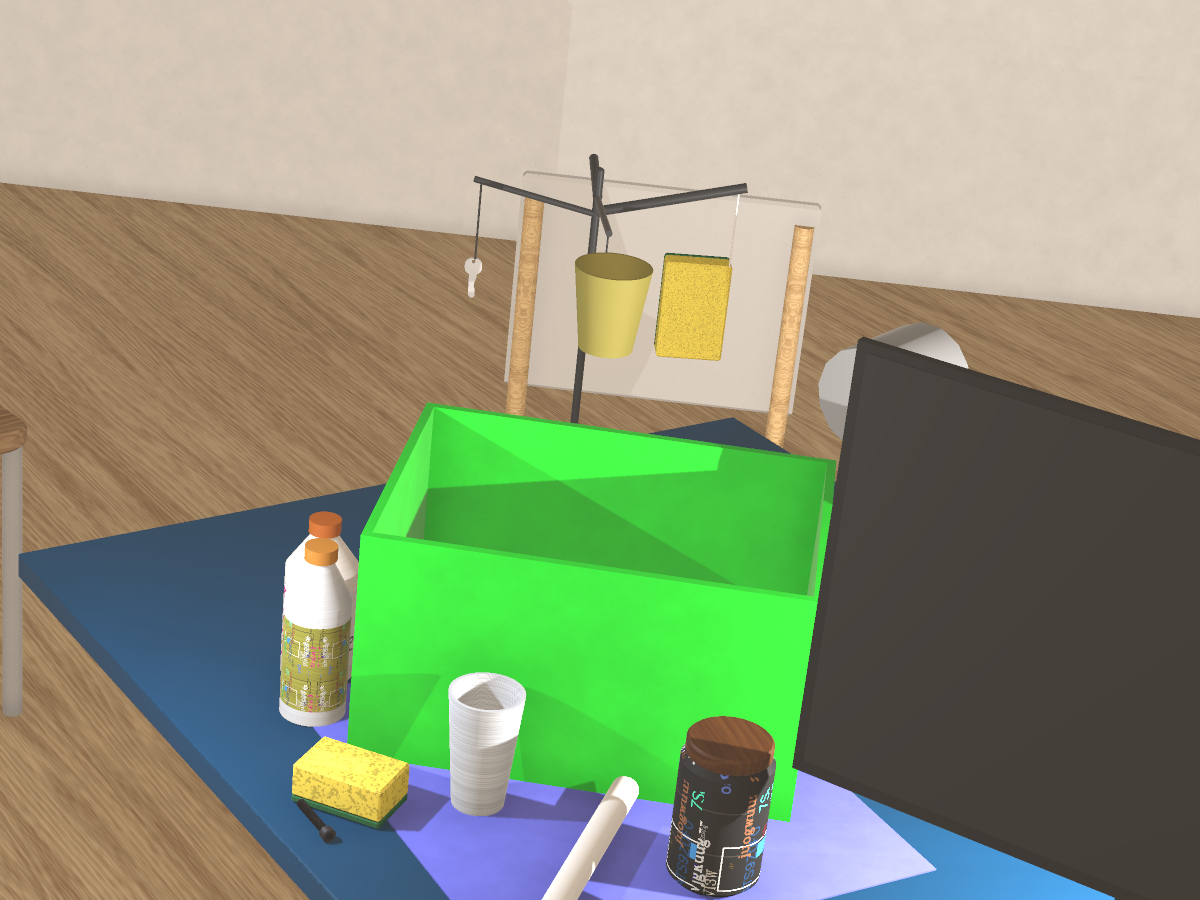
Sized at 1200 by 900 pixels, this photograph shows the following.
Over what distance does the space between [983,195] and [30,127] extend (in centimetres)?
221.5

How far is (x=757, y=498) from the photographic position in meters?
2.33

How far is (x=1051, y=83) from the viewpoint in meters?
5.42

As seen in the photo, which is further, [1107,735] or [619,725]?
[619,725]

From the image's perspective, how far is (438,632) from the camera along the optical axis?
2.09 m

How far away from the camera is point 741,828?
1.98m

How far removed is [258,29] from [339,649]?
3.54 m

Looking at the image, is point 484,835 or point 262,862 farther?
point 262,862

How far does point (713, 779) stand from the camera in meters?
1.96

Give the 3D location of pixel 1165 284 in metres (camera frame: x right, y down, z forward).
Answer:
(1.315, -0.385, 5.597)

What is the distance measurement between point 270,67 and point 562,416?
131.0 centimetres

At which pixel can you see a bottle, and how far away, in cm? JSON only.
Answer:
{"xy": [316, 639], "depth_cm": 215.5}

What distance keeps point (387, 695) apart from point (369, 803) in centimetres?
11.7

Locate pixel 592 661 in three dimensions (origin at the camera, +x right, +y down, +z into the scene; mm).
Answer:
(-7, 183, 2086)

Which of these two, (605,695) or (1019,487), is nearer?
(1019,487)

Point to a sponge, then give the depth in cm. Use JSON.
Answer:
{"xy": [350, 782], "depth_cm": 204.6}

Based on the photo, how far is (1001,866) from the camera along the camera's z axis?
2.10 meters

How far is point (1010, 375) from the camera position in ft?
16.97

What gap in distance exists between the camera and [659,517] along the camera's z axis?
92.37 inches
